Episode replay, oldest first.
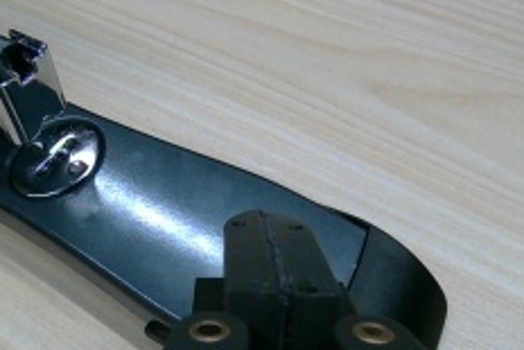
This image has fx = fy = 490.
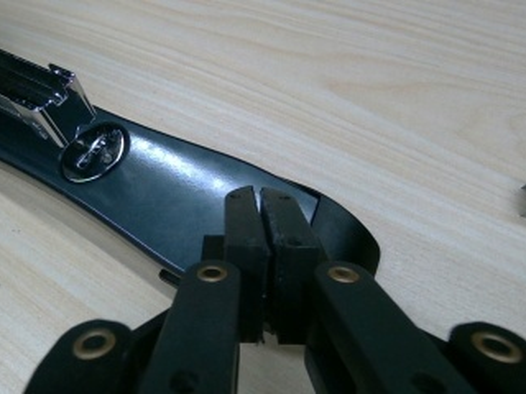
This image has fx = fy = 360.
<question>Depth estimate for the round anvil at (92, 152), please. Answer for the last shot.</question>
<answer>13.2 centimeters.</answer>
